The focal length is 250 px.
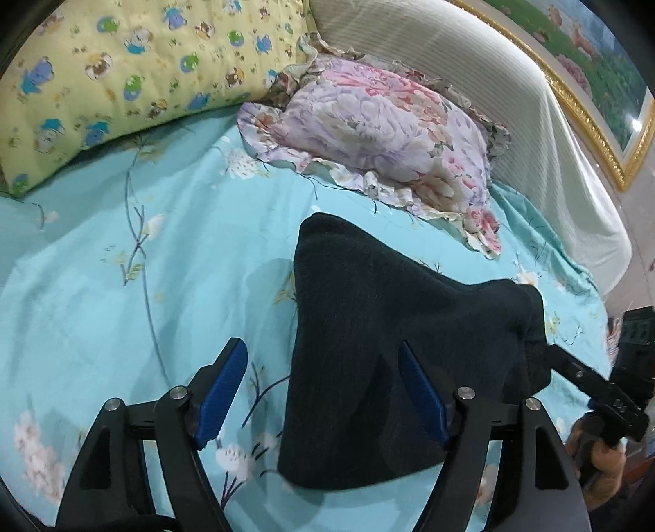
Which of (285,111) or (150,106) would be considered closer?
(150,106)

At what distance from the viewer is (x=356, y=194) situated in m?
0.31

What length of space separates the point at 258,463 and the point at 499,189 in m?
0.62

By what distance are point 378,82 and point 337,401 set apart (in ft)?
1.42

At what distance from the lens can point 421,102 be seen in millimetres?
320

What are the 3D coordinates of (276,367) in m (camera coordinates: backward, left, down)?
(-0.156, 0.030, 0.061)

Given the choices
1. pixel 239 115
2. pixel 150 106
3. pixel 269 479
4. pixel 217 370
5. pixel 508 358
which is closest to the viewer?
pixel 217 370

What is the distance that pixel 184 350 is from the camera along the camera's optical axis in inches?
5.45

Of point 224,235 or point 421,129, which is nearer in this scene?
point 224,235

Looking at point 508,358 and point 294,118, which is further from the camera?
point 294,118

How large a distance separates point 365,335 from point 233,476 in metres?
0.11

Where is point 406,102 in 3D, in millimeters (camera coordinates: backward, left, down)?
(-321, -136, -277)

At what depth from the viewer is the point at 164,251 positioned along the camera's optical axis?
0.15 m

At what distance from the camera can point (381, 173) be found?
13.19 inches

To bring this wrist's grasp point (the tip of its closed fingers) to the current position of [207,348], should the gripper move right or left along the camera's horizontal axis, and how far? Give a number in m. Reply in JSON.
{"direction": "left", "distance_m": 0.074}

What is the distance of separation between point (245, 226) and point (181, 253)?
0.07 meters

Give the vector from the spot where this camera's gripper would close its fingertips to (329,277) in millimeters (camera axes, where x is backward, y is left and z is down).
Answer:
(-4, -4, -33)

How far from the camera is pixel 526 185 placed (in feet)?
1.36

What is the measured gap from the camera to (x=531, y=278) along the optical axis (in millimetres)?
391

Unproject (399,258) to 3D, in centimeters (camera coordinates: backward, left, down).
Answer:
(-16.1, -5.1, -1.1)

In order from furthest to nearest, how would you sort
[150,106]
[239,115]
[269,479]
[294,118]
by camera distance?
[294,118]
[239,115]
[150,106]
[269,479]

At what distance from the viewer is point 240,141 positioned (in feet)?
0.89

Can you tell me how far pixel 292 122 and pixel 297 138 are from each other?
0.03 metres

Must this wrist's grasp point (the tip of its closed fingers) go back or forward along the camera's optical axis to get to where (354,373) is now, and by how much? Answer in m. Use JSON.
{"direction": "back", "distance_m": 0.019}

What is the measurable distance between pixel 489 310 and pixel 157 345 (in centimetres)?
22.6

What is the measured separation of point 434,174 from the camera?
331 millimetres

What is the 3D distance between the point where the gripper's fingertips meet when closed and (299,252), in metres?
0.05
